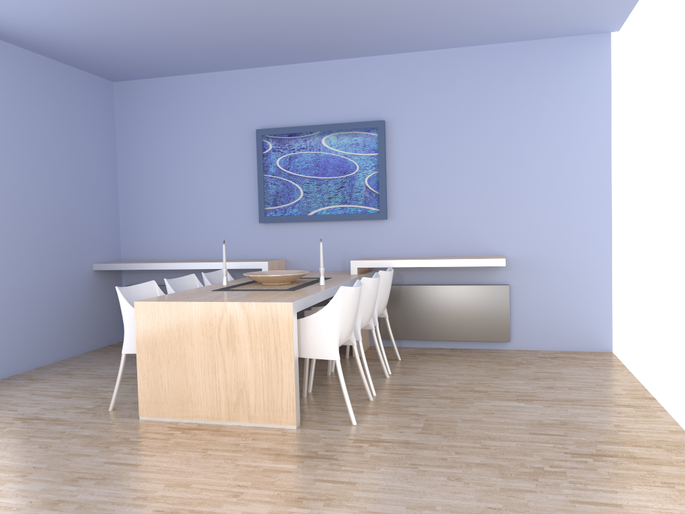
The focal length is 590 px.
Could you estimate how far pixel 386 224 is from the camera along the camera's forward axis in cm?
552

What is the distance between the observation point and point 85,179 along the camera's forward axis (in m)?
5.71

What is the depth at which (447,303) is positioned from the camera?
210 inches

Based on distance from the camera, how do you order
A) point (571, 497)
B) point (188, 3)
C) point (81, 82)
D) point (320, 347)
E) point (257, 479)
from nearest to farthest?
point (571, 497), point (257, 479), point (320, 347), point (188, 3), point (81, 82)

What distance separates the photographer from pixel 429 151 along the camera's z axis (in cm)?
538

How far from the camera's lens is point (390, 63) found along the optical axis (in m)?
5.43

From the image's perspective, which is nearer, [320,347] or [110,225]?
[320,347]

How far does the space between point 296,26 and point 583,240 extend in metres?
2.98

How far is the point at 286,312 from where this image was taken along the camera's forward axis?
10.9ft

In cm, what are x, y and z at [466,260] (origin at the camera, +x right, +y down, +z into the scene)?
(103, 2, 490)

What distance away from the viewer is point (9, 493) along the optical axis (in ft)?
8.54

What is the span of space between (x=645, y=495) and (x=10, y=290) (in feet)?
15.2

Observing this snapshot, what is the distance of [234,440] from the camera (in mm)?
3184

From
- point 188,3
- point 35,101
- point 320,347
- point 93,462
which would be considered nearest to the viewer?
point 93,462

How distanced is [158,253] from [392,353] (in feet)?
8.71

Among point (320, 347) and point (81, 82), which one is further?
point (81, 82)

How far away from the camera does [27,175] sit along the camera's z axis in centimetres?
499

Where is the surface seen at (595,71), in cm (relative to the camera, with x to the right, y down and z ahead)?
(213, -156, 501)

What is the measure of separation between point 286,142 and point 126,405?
9.32 ft

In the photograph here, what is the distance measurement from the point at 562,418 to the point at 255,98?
4017mm

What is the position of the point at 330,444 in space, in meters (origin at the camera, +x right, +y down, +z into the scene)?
(-0.06, 0.98, 3.10)

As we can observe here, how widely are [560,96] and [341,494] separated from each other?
13.0ft

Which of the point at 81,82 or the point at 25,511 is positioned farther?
the point at 81,82
